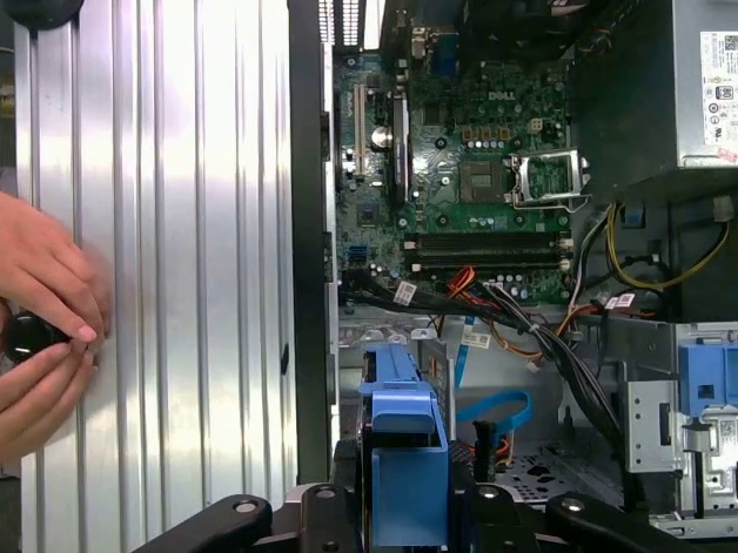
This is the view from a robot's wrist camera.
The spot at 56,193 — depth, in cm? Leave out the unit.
44.9
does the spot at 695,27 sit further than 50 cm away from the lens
Nope
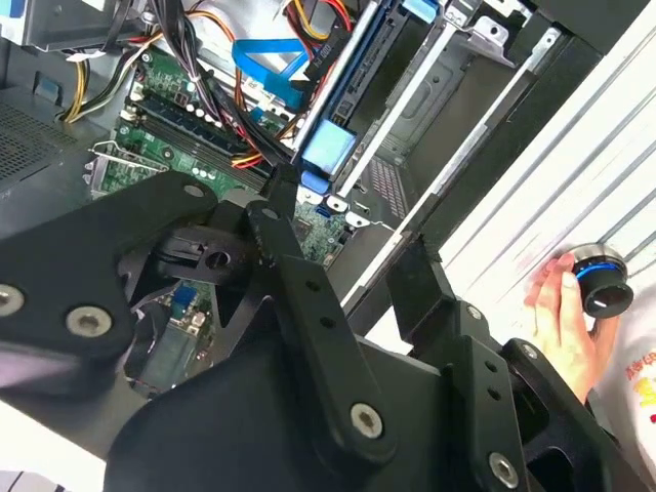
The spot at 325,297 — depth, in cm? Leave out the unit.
8.4
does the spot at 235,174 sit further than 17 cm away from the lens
Yep
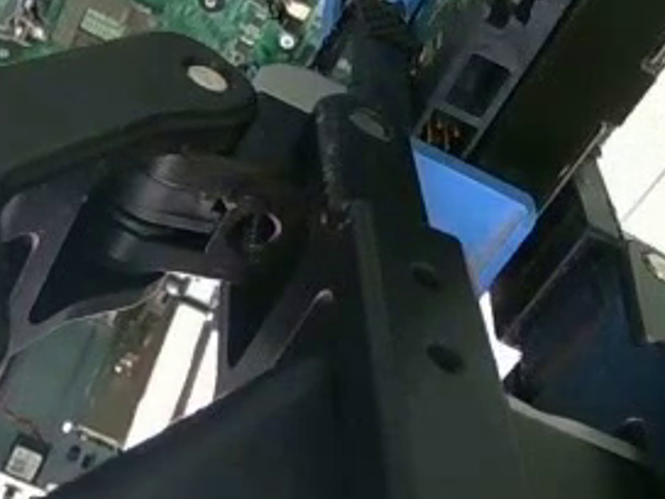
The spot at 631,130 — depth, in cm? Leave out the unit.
46.6
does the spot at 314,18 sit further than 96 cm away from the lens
Nope
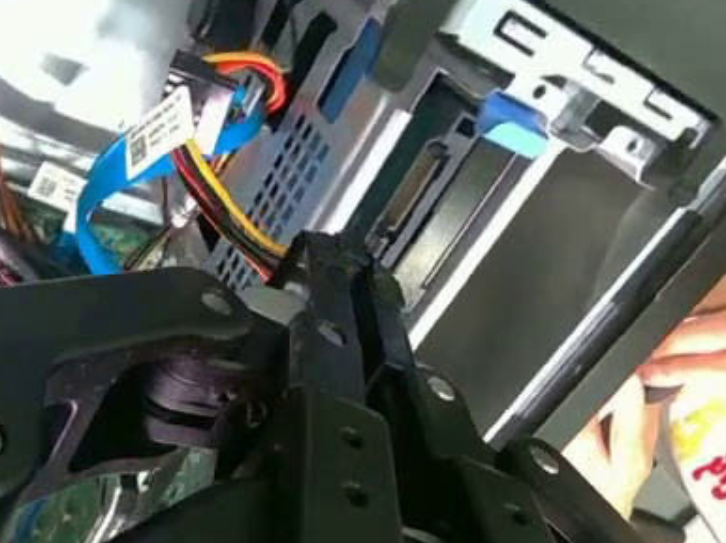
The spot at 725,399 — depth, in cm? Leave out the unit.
68.7
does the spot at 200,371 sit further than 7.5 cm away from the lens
Yep
